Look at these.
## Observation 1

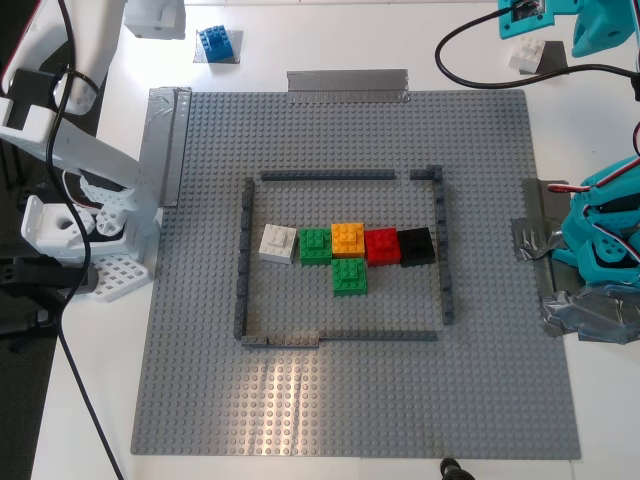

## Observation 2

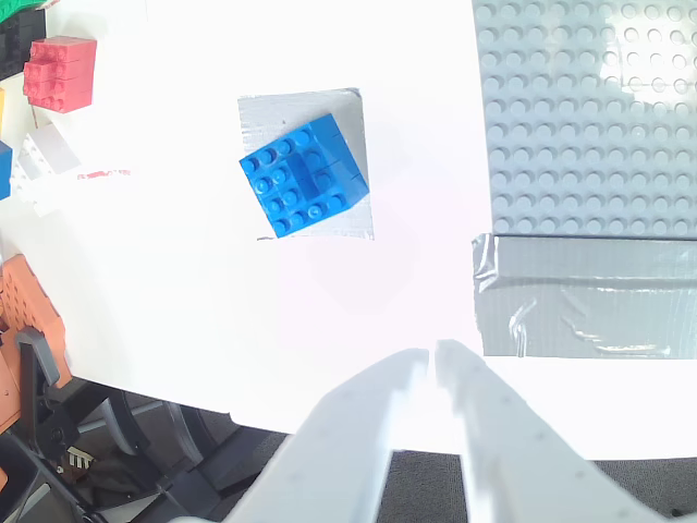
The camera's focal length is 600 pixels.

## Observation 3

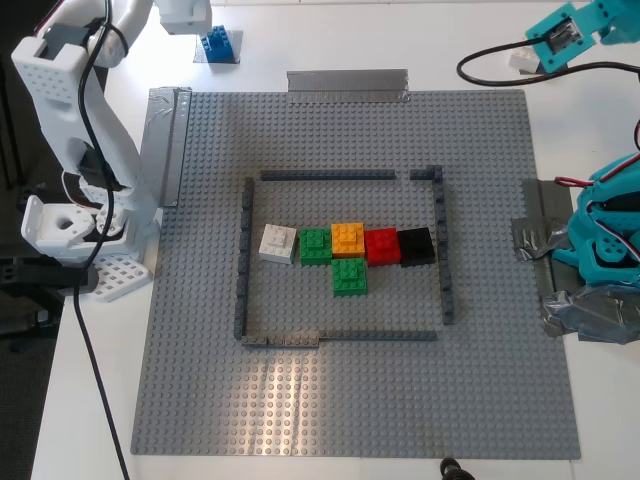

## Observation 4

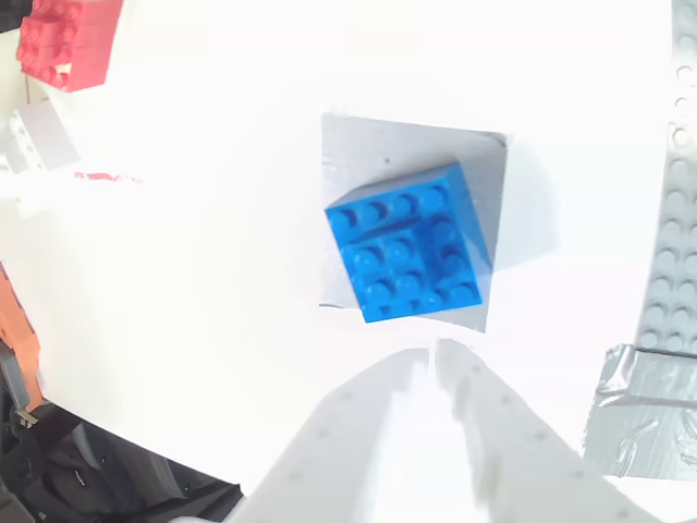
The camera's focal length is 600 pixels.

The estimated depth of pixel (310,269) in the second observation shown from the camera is 23.6 cm.
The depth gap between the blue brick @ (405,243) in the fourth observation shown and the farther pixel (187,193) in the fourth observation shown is 4.8 cm.
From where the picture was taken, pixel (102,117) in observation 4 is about 18.7 cm away.
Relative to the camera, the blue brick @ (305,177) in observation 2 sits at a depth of 19.6 cm.
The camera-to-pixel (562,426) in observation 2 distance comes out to 22.6 cm.
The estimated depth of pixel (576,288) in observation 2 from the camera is 20.2 cm.
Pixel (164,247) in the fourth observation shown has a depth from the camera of 19.6 cm.
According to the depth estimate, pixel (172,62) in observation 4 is 17.1 cm from the camera.
